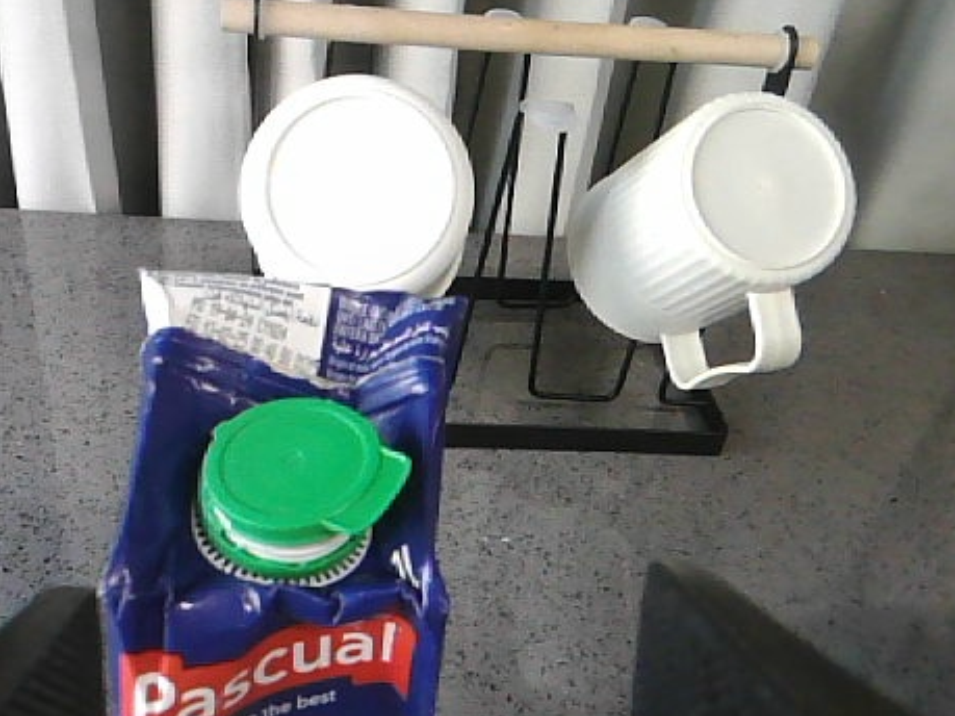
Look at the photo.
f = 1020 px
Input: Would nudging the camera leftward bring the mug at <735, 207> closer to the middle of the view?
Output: no
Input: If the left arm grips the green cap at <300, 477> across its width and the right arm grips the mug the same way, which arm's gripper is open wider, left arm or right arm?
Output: right arm
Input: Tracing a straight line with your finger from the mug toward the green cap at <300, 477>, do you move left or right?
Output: left
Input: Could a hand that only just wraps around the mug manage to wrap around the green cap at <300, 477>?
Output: yes
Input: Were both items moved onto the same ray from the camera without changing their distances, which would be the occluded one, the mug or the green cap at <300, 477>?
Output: the mug
